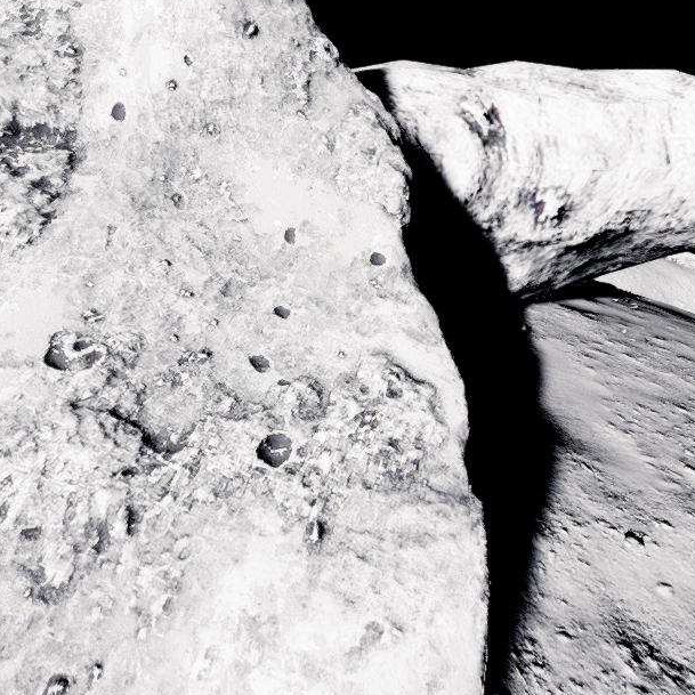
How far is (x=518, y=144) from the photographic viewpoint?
2798 millimetres

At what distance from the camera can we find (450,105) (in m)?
2.74

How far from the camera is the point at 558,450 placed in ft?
6.87

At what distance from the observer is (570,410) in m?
2.47

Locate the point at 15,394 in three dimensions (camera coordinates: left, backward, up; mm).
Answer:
(1068, -1163, -152)

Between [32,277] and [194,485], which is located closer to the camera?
[194,485]

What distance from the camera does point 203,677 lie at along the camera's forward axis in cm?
81

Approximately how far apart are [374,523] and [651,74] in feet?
14.6

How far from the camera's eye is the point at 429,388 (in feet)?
4.41

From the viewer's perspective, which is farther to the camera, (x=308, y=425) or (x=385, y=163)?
(x=385, y=163)

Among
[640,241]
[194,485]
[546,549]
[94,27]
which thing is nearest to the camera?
[194,485]

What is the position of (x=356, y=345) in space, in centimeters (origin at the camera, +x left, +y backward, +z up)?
(-4, -148, 1)

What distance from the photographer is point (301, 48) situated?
182cm

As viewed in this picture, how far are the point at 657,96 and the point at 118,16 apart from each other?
12.5ft

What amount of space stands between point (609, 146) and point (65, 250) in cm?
364

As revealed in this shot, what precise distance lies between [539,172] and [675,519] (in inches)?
94.6

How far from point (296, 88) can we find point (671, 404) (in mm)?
3320

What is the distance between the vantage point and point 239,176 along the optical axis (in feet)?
5.69

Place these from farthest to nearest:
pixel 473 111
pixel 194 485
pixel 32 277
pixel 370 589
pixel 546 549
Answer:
pixel 473 111, pixel 546 549, pixel 32 277, pixel 194 485, pixel 370 589

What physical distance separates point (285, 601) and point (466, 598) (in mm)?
434

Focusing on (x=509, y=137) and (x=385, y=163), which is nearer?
(x=385, y=163)

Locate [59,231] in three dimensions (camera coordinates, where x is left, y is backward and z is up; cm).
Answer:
(118, -149, 47)

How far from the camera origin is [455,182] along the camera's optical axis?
2.72 m
